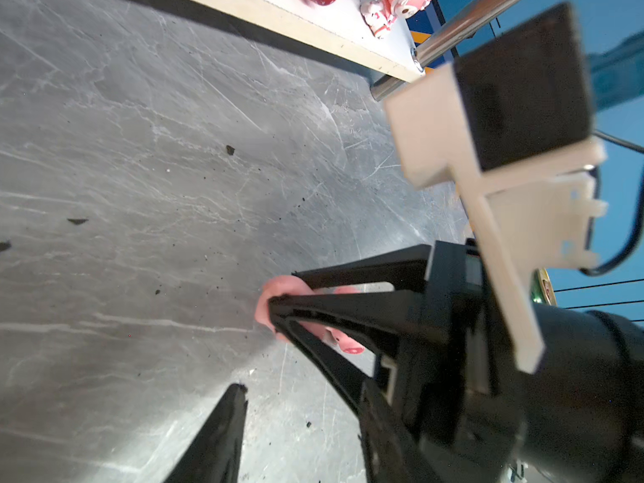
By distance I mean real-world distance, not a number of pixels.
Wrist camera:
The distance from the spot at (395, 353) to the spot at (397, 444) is 44 mm.
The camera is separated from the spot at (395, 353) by 111 mm.
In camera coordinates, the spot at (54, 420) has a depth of 103 mm.
